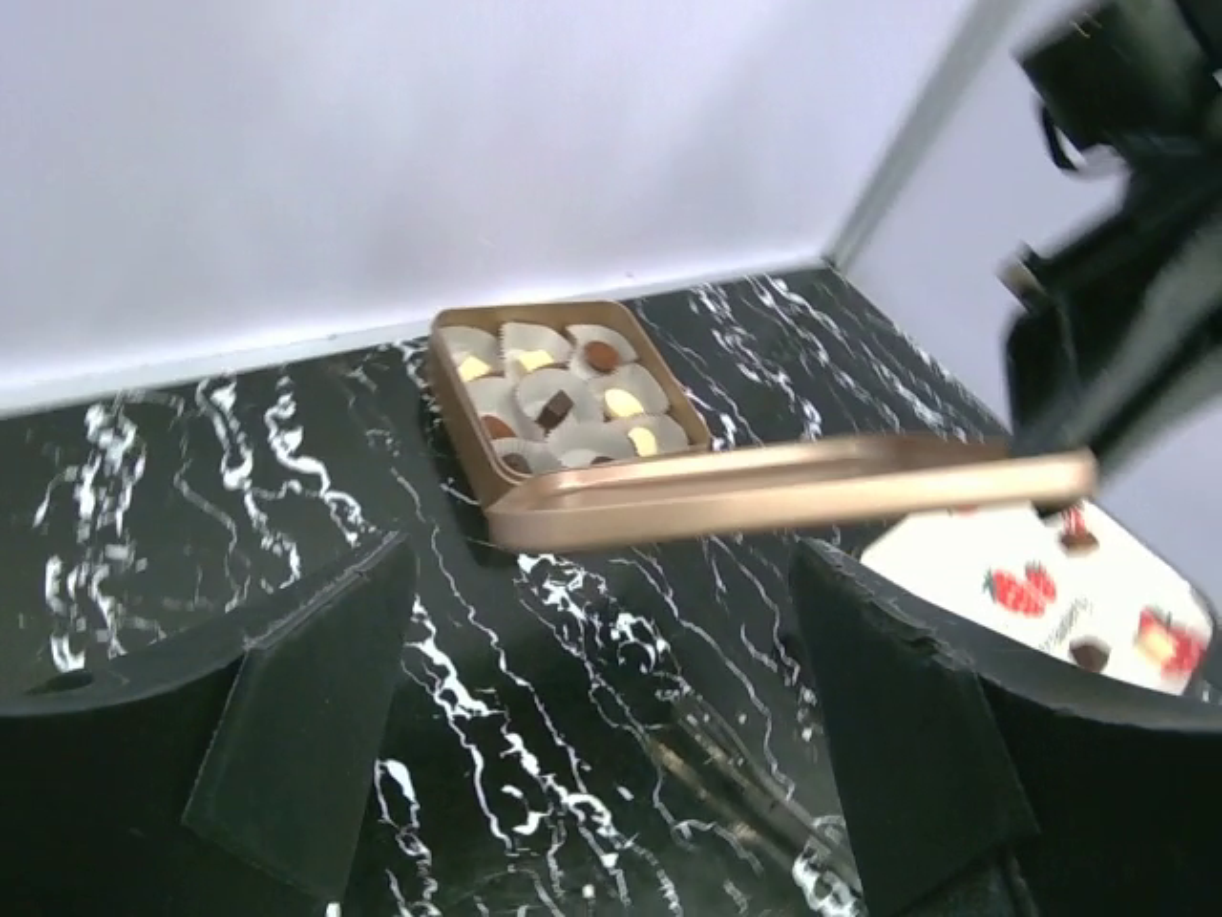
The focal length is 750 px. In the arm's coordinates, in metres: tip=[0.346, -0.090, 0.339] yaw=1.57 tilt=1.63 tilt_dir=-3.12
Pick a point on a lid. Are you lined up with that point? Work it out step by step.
Lid: pixel (802, 488)
Going straight down, the gripper lands: below the image
Offset right in the image ≈ 0.062 m
Offset up in the image ≈ 0.051 m
Image right, in the arm's axes = (cos(yaw), sin(yaw)) = (cos(1.57), sin(1.57)) = (0.001, 1.000)
Image up, in the arm's axes = (-sin(yaw), cos(yaw)) = (-1.000, 0.001)
Move = offset right × image right + offset up × image up = 0.062 × (0.001, 1.000) + 0.051 × (-1.000, 0.001) = (-0.051, 0.062) m
Goal = tip + move = (0.346, -0.090) + (-0.051, 0.062) = (0.295, -0.028) m
Distance to move = √((-0.051)² + 0.062²) = 0.080 m
Lined up (within 0.02 m)? 0.080 ≥ 0.02, so no
